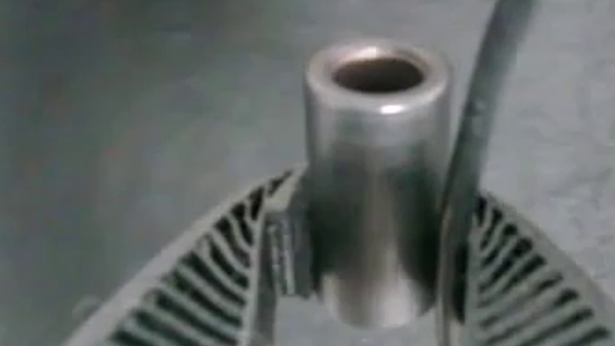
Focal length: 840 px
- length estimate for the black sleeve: 4 centimetres.
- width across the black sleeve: 2 centimetres.
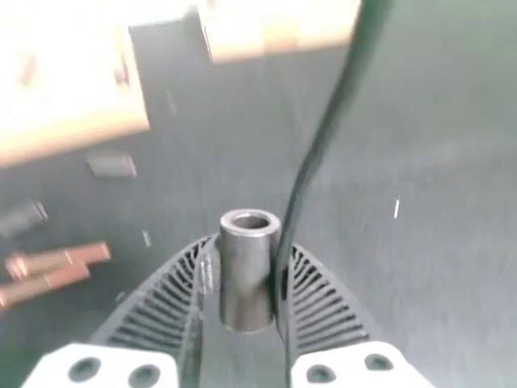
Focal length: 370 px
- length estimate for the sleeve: 4 centimetres.
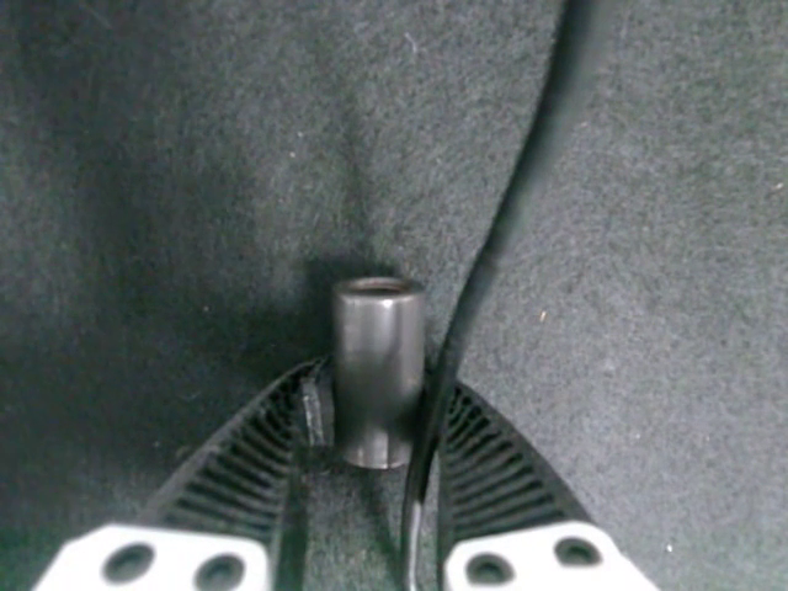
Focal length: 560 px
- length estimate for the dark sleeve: 4 centimetres.
